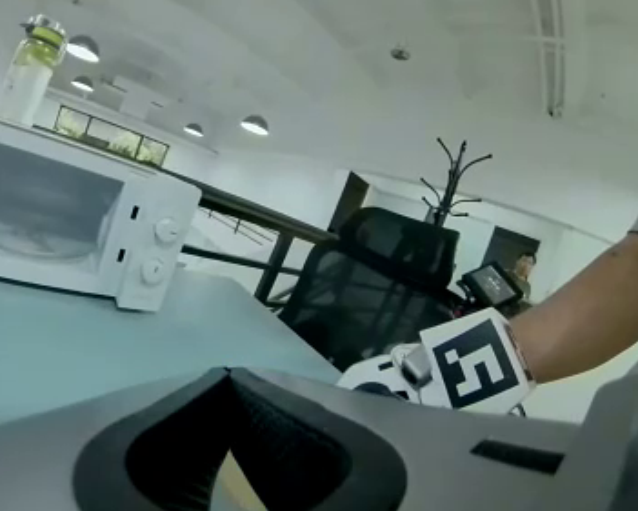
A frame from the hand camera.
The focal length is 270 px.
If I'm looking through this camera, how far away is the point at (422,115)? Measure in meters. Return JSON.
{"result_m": 4.407}
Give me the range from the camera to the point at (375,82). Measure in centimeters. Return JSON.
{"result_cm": 400.5}
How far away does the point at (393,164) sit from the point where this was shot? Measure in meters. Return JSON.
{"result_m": 4.656}
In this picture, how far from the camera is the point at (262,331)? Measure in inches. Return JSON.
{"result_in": 24.8}
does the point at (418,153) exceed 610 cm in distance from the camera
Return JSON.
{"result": false}
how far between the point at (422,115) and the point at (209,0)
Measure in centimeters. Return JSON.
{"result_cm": 368.7}
